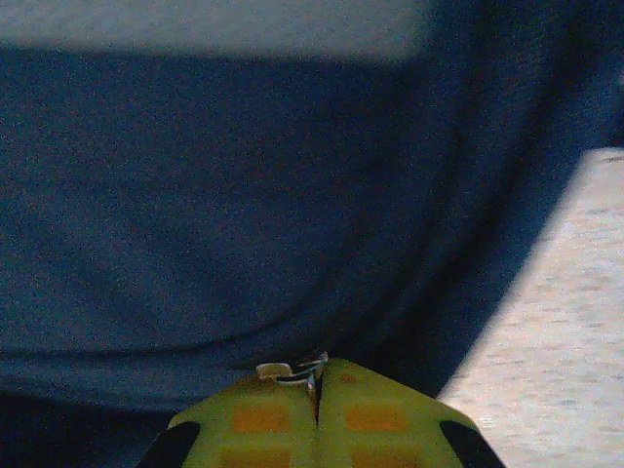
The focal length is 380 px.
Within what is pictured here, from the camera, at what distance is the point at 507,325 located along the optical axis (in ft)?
0.516

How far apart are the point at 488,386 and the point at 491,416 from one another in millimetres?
15

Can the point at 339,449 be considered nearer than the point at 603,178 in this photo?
Yes

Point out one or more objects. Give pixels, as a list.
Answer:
- navy fabric [196, 195]

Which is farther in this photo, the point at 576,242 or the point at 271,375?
the point at 576,242

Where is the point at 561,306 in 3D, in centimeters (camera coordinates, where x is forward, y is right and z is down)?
(15.3, 10.0, 2.8)

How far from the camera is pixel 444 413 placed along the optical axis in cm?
6.5

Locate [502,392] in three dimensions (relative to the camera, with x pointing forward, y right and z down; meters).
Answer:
(0.164, 0.082, 0.067)

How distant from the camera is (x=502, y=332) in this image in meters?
0.158

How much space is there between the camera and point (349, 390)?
0.244 feet

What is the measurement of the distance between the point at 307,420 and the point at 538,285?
128 millimetres

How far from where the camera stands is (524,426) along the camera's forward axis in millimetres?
167

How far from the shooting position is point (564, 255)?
149mm

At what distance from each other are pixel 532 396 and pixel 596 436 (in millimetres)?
33

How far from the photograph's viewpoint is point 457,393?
0.167m

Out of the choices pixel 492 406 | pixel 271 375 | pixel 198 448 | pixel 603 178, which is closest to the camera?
pixel 198 448

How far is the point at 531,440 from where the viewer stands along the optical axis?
16.8cm

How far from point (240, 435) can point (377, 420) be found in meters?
0.023
